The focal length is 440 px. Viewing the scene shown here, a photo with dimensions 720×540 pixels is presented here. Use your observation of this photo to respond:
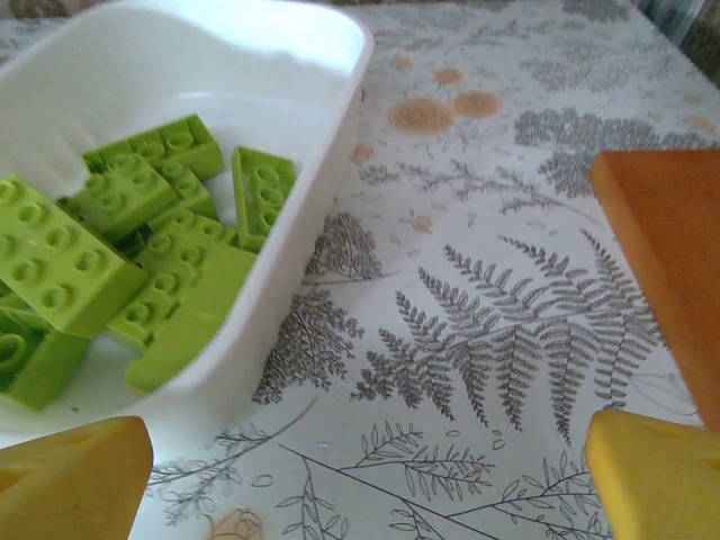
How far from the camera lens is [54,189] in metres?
0.23

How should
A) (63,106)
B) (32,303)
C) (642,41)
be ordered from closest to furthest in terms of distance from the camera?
(32,303)
(63,106)
(642,41)

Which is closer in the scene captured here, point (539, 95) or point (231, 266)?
point (231, 266)

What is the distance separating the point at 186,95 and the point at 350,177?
0.13 meters

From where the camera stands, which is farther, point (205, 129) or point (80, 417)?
point (205, 129)

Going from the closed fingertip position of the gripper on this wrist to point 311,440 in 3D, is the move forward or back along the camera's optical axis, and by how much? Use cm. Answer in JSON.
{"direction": "forward", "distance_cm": 7.1}

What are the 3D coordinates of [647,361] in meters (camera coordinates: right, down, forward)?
(0.119, 0.039, 0.182)

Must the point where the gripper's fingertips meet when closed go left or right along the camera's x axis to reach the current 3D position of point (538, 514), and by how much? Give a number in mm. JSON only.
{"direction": "right", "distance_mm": 59}

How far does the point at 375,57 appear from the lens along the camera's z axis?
1.091ft

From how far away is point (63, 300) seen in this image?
5.86 inches

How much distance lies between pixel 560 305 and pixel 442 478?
0.312 feet

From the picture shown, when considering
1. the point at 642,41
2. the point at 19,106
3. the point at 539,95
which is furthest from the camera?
the point at 642,41

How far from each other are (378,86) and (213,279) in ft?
0.68

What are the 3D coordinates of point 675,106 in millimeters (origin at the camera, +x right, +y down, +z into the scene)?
(211, -110, 294)

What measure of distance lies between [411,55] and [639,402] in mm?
279

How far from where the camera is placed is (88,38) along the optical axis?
234 mm

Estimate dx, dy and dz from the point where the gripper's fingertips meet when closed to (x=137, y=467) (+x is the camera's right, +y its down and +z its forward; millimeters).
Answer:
(-48, 5, -4)

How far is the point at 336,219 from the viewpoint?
23.2 cm

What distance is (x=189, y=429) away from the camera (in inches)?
5.23

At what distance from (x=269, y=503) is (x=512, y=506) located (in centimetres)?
8.4

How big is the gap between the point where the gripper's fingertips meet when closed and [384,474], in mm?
74

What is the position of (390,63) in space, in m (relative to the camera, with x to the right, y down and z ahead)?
(0.021, -0.154, 0.327)

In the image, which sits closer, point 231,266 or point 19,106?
point 231,266

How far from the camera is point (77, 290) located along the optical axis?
0.15 metres

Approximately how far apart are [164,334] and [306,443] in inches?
2.56

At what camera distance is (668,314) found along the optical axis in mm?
187

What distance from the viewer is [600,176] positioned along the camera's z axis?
237mm
